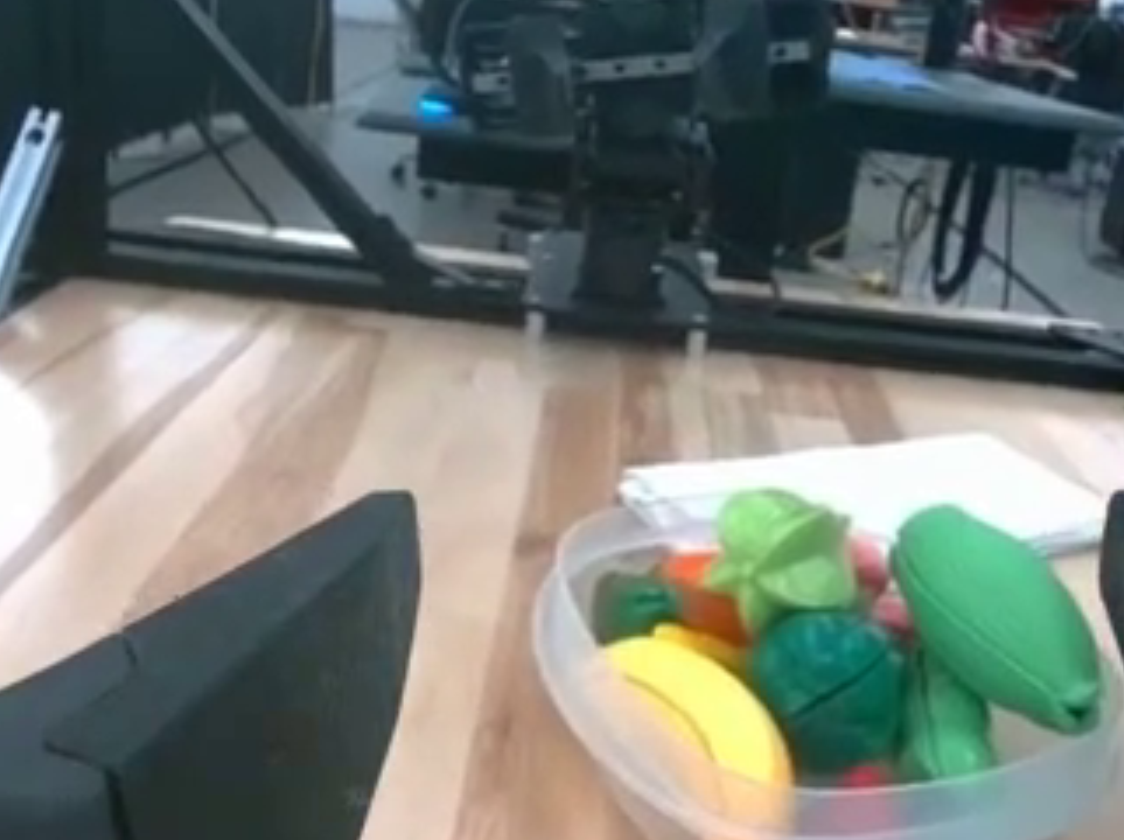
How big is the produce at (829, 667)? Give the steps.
Real size ≈ 5.0 cm
Opposite edges: (801, 615), (883, 765)
Apparent size = √((883 − 801)² + (765 − 615)²) = 171 px
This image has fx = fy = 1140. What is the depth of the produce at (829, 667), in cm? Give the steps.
Distance from the camera = focal length × real size / apparent size = 1140 × 5.0 / 171 = 33.3 cm
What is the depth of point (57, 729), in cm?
6.1
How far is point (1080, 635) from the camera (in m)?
0.351
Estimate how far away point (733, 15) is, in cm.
56.3
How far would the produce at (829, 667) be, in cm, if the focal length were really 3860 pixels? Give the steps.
Distance from the camera = focal length × real size / apparent size = 3860 × 5.0 / 171 = 112.9 cm
